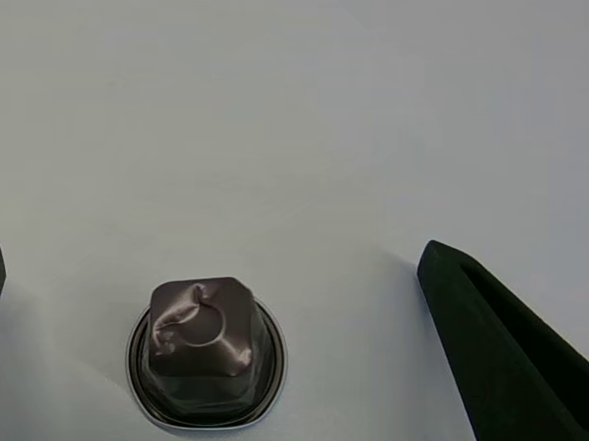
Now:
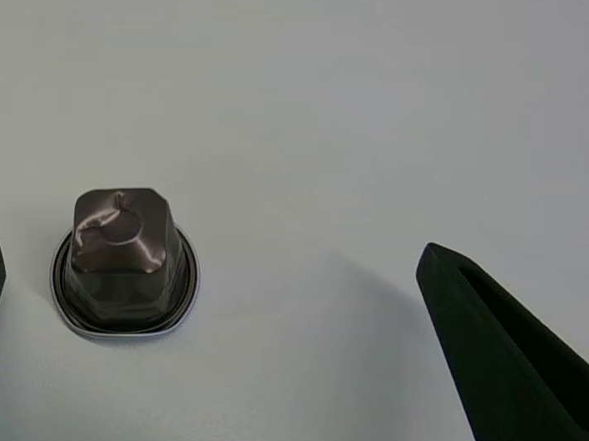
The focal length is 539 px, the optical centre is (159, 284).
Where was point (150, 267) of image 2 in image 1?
[235, 369]
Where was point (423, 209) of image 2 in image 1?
[542, 268]
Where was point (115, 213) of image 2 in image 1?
[194, 308]
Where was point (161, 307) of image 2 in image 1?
[247, 401]
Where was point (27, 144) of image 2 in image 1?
[96, 215]
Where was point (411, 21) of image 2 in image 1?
[513, 45]
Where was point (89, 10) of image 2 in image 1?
[155, 65]
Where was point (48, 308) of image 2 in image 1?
[125, 396]
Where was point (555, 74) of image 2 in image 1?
out of view
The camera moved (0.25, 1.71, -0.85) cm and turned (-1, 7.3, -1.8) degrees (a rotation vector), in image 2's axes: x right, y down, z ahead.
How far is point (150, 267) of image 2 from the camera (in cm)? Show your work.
Match in image 1: (235, 369)
Lens distortion: small
Corrected for the turn = (235, 369) rotated by (1, -7.3, 1.8) degrees = (163, 360)
Disparity in y = 360 - 267 = 93 px
Pixels from centre = 360 - 284 = 76 px
Depth = (focal length * move down - pixels from centre * move ahead) / disparity = (539 * 1.71 - 76 * (-0.85)) / 93 = (921.69 - (-64.6)) / 93 = 986.29 / 93 = 10.6 cm
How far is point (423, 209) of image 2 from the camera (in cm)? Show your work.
Match in image 1: (542, 268)
Lens distortion: small
Corrected for the turn = (542, 268) rotated by (1, -7.3, 1.8) degrees = (447, 270)
Disparity in y = 270 - 209 = 61 px
Pixels from centre = 270 - 284 = -14 px
Depth = (focal length * move down - pixels from centre * move ahead) / disparity = (539 * 1.71 - (-14) * (-0.85)) / 61 = (921.69 - 11.9) / 61 = 909.79 / 61 = 14.9 cm
